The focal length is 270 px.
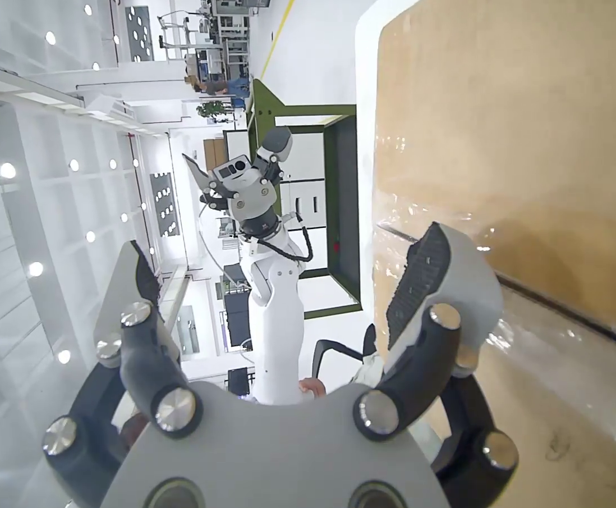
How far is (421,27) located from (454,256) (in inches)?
4.29

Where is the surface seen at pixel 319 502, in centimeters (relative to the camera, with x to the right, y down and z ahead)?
(0.2, 4.4, 4.8)

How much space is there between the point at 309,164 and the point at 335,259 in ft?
2.58

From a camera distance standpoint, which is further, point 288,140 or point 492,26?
point 288,140

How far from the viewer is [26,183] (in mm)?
3401

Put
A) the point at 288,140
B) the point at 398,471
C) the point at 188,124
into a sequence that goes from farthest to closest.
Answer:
the point at 188,124, the point at 288,140, the point at 398,471

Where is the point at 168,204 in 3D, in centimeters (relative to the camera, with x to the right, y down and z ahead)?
(-313.5, -107.9, 558.8)

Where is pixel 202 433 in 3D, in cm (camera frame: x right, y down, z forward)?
(-2.2, 3.7, 5.6)

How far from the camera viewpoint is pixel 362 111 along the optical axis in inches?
18.06

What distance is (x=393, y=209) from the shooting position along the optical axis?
166mm

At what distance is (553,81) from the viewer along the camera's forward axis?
0.233ft

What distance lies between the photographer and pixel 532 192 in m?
0.09

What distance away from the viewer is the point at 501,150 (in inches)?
3.66

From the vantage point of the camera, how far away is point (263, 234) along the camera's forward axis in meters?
0.38

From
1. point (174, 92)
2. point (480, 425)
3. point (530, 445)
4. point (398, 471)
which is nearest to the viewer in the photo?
point (398, 471)

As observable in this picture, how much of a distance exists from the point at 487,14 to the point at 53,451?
17.7cm

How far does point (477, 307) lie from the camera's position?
7.7 cm

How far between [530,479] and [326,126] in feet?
3.58

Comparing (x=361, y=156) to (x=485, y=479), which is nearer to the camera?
(x=485, y=479)

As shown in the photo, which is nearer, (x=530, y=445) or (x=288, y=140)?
(x=530, y=445)

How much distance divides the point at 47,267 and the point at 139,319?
5.62 m

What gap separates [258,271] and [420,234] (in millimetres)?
305

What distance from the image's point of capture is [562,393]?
89mm
